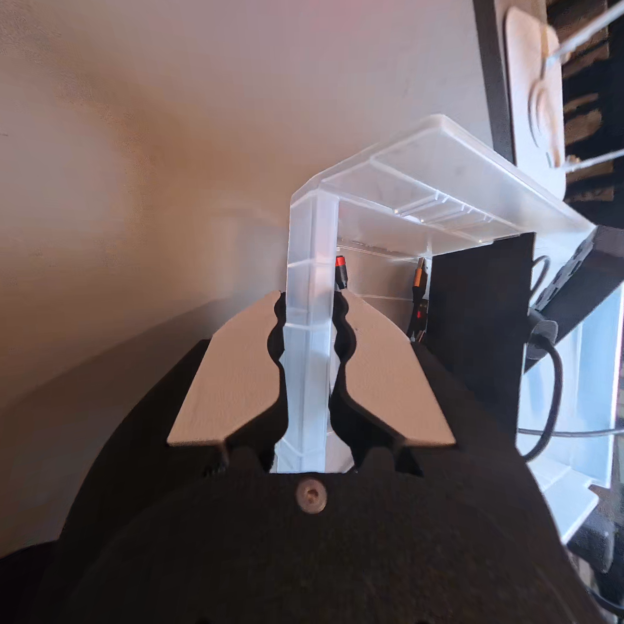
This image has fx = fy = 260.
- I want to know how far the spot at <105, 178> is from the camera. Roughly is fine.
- In this image, the depth of the spot at <105, 178> is roughly 12 cm.
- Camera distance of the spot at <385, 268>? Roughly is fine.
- Seen from the camera, the spot at <385, 268> lies at a depth of 21 cm.
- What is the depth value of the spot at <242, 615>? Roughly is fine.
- Measured from the camera, the spot at <242, 615> is 4 cm away.
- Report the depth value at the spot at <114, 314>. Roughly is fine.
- Measured from the camera, the spot at <114, 314> is 13 cm away.
